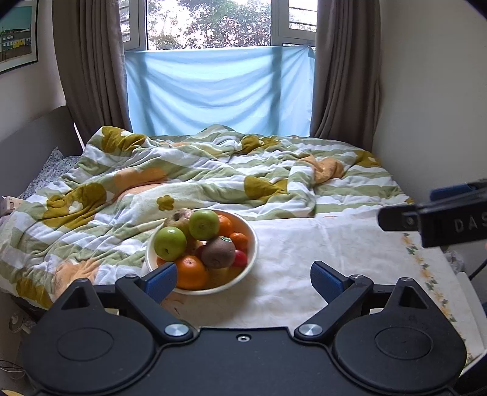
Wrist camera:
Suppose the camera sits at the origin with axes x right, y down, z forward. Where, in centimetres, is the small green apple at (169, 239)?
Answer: (-10.8, 3.9, 32.2)
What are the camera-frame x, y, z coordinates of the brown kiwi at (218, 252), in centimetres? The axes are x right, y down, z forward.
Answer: (-3.6, 5.7, 32.9)
